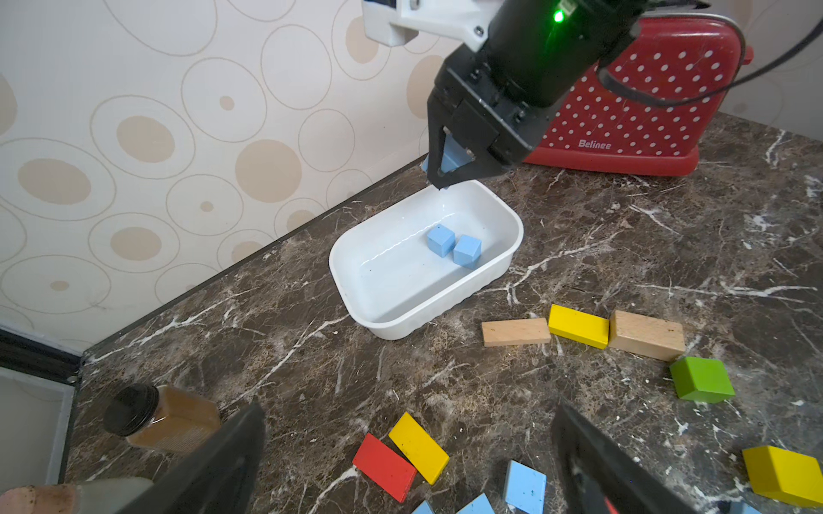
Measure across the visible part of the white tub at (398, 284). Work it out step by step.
Actual size ≈ 16.7 cm
Edges: (396, 204), (457, 302)
Size in pixels = √((457 − 396)² + (302 − 204)²) = 115 px
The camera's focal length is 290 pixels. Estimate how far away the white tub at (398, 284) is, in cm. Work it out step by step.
Depth = focal length × actual size ÷ size in pixels = 290 × 16.7 ÷ 115 = 42.1 cm
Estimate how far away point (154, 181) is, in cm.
41.6
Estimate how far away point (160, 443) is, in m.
0.298
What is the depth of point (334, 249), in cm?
39.8
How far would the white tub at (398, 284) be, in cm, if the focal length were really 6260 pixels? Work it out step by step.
Depth = focal length × actual size ÷ size in pixels = 6260 × 16.7 ÷ 115 = 909.1 cm
